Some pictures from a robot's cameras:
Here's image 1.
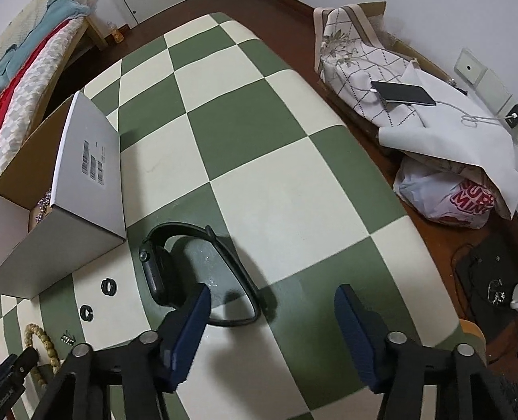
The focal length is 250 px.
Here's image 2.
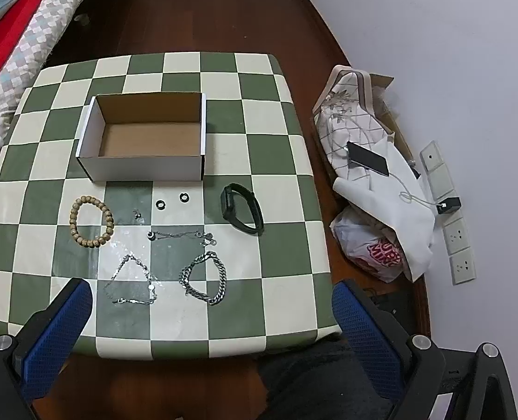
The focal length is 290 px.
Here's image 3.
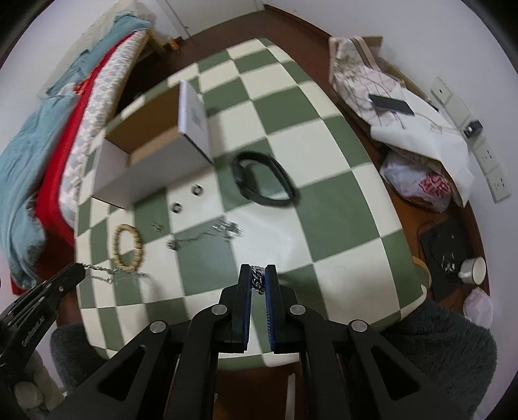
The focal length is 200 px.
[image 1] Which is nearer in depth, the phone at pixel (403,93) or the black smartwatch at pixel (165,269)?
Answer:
The black smartwatch
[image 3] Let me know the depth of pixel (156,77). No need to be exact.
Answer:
48 inches
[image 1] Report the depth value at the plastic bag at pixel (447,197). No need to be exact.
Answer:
17 inches
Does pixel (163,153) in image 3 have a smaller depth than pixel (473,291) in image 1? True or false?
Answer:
True
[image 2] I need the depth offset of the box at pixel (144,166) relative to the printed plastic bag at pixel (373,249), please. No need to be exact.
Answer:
-16 inches
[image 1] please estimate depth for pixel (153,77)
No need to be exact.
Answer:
10 inches
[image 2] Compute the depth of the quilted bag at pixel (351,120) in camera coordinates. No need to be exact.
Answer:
35 inches
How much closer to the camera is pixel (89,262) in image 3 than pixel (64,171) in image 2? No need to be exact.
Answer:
4 inches
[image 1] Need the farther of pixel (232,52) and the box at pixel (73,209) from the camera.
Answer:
Pixel (232,52)
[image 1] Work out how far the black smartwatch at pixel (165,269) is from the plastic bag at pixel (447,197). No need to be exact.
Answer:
22 inches
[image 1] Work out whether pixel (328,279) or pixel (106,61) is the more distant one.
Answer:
Pixel (106,61)
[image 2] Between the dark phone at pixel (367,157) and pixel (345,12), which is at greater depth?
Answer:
Pixel (345,12)
